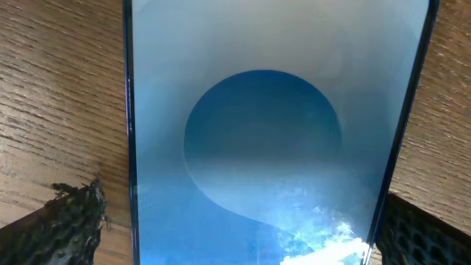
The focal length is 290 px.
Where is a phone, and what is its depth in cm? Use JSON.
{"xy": [276, 36], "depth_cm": 7.5}
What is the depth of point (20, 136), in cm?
9.3
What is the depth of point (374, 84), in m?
0.079
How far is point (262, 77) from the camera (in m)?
0.078
